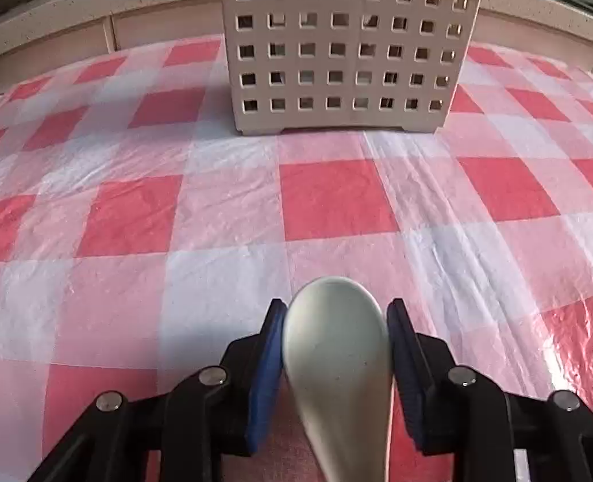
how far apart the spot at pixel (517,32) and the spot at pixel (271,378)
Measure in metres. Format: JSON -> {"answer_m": 0.510}
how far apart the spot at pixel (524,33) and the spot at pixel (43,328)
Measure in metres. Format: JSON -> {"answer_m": 0.580}
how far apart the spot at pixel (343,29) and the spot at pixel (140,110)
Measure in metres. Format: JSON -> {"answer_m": 0.172}
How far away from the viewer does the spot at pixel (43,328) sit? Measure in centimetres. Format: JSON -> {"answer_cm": 13.6}
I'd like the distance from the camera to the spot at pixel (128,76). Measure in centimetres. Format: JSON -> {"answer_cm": 29.8}
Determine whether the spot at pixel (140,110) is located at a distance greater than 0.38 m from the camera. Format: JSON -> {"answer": false}
